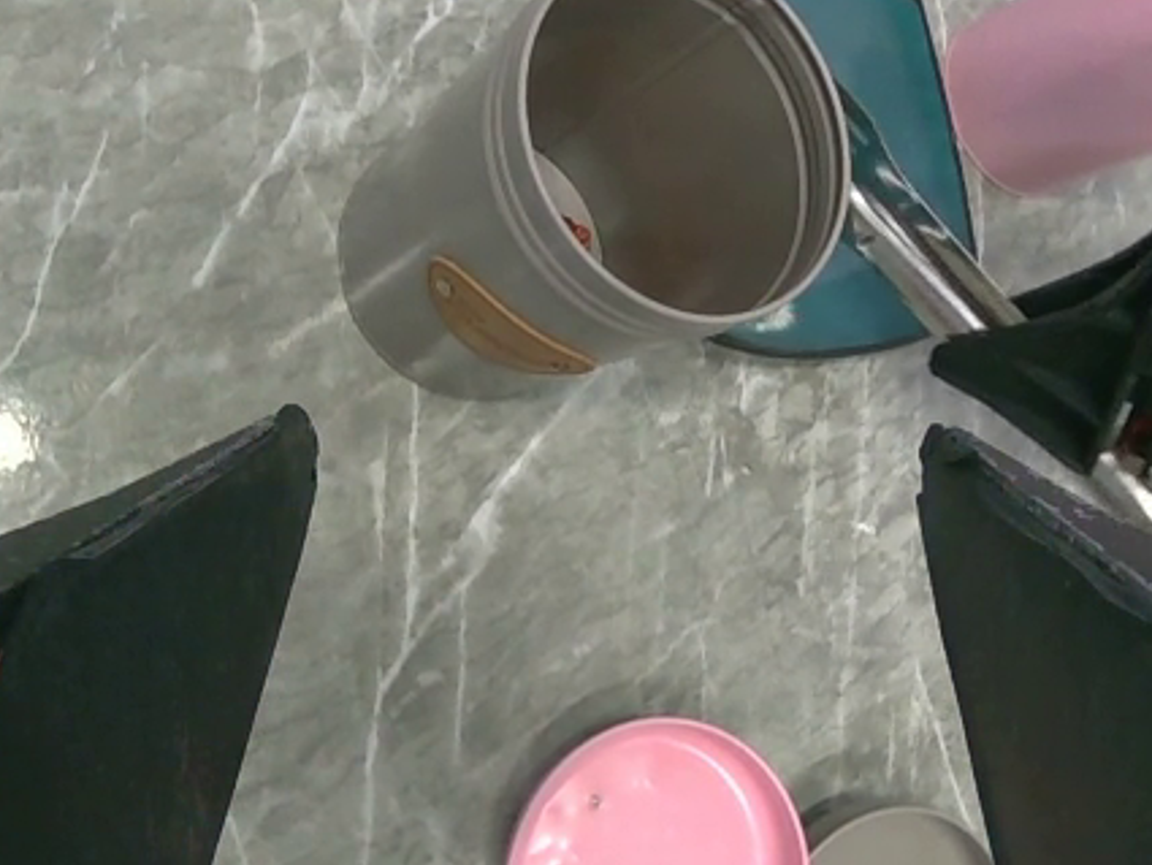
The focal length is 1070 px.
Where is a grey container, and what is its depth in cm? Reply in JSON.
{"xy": [654, 101], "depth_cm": 36.0}
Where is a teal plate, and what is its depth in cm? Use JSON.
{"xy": [866, 25], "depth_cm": 51.9}
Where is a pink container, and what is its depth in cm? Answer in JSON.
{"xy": [1101, 69], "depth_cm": 49.3}
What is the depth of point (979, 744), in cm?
12.1
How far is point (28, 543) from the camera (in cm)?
9.7
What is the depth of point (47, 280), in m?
0.33
